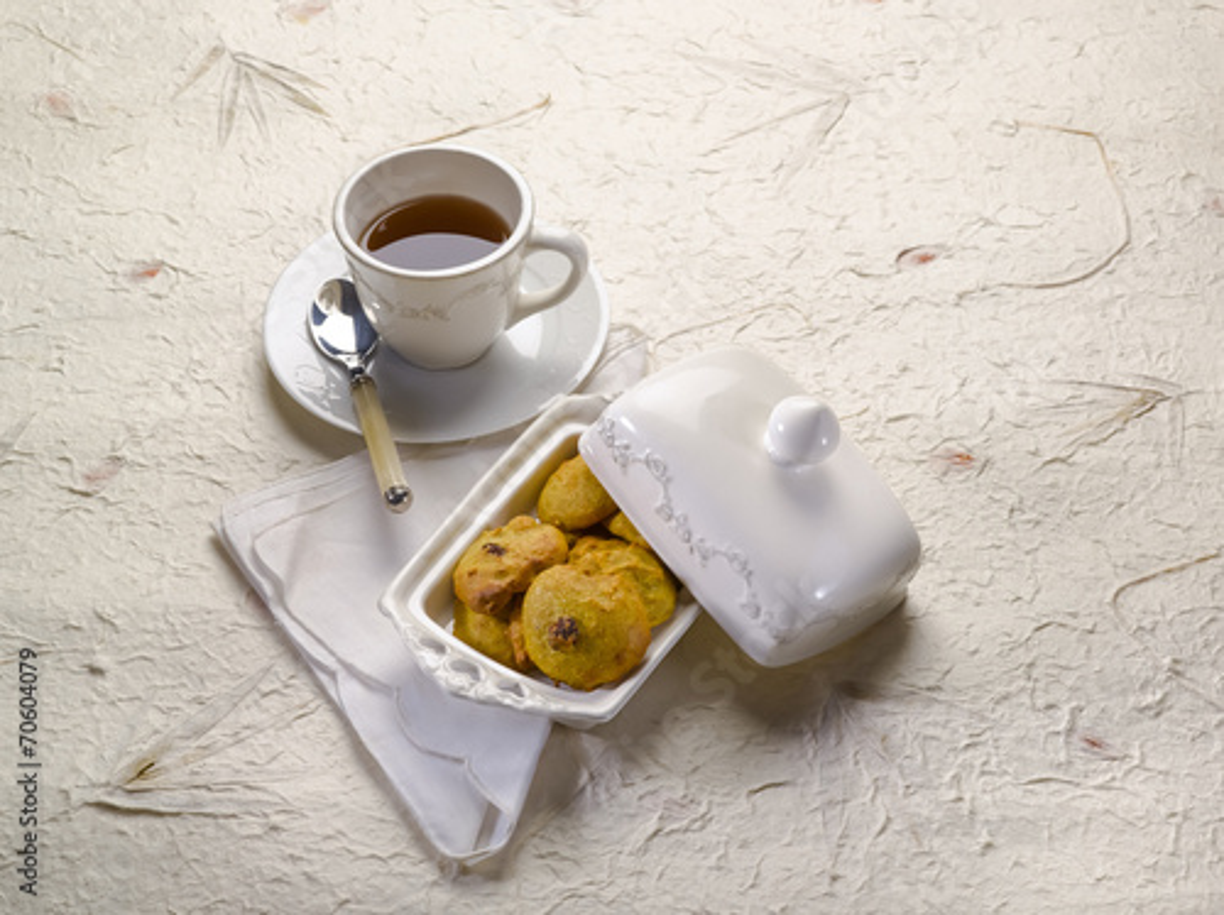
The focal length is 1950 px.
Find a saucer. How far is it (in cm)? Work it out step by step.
Location: (446, 392)
Endpoints: (265, 353), (596, 360)
Size in pixels = sqrt((596 - 265)**2 + (360 - 353)**2) = 331 px
Actual size ~ 14.8 cm
Depth = focal length * actual size / size in pixels = 1950 * 14.8 / 331 = 87.2 cm
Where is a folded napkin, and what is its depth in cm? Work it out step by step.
Location: (368, 656)
Endpoints: (363, 451), (446, 857)
Size in pixels = sqrt((446 - 363)**2 + (857 - 451)**2) = 414 px
Actual size ~ 17.3 cm
Depth = focal length * actual size / size in pixels = 1950 * 17.3 / 414 = 81.5 cm
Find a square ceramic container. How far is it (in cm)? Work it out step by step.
Location: (701, 517)
Endpoints: (388, 590), (882, 483)
Size in pixels = sqrt((882 - 388)**2 + (590 - 483)**2) = 505 px
Actual size ~ 20.1 cm
Depth = focal length * actual size / size in pixels = 1950 * 20.1 / 505 = 77.6 cm
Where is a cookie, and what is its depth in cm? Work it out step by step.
Location: (583, 627)
Endpoints: (525, 598), (645, 654)
Size in pixels = sqrt((645 - 525)**2 + (654 - 598)**2) = 132 px
Actual size ~ 5.2 cm
Depth = focal length * actual size / size in pixels = 1950 * 5.2 / 132 = 76.8 cm
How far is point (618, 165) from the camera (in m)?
0.983
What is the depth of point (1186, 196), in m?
0.978
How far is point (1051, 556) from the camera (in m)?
0.852
